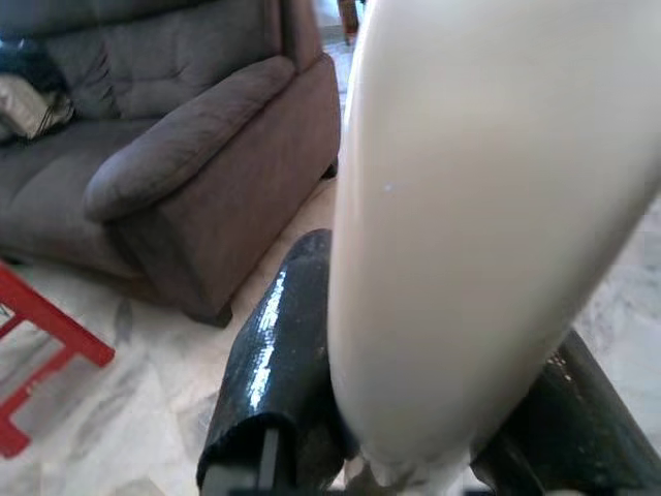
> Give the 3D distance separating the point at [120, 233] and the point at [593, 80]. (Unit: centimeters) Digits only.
111.8
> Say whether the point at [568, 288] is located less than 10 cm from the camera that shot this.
Yes.
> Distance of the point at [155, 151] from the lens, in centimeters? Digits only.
91.6
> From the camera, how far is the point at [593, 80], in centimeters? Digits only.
4.8
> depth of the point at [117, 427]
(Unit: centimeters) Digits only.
107.4
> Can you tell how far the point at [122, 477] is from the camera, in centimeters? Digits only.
96.5
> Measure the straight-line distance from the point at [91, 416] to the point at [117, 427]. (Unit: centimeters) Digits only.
10.2
